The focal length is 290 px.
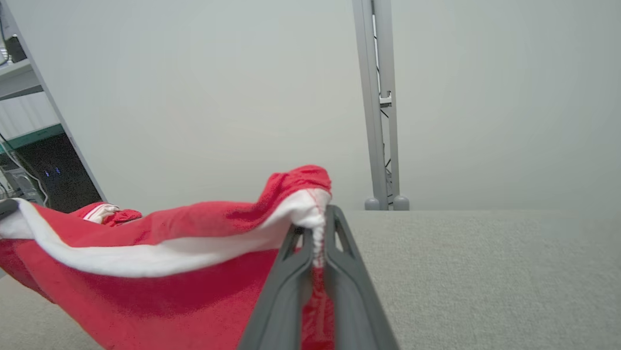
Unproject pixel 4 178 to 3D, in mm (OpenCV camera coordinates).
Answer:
(-1693, 19, 1550)

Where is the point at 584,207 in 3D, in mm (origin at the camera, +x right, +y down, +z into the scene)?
(579, 68, 586)

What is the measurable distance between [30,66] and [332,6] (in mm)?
928

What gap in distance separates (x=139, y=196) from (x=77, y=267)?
940mm

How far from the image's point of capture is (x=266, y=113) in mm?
717

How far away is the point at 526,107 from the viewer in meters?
0.547

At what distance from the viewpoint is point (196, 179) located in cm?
88.0

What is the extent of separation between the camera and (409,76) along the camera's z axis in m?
0.594

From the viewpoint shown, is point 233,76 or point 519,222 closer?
point 519,222

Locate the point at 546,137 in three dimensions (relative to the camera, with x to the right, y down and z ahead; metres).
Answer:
(0.471, -0.074, 0.558)

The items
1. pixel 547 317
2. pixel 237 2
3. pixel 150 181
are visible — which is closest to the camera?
pixel 547 317

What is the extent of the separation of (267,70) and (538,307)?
62.9 cm

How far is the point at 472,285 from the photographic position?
283 mm

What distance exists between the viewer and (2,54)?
1028mm

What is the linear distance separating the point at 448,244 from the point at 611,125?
1.523 feet

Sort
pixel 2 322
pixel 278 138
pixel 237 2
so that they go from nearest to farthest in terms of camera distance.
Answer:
pixel 2 322, pixel 237 2, pixel 278 138

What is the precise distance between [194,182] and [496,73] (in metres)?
0.821

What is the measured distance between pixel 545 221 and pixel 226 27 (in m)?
0.695

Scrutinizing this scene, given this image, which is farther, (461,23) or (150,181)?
(150,181)

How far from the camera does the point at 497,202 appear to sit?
2.122 feet

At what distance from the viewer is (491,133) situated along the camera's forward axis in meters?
0.590

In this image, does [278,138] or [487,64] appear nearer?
[487,64]

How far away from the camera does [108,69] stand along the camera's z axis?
78.6cm
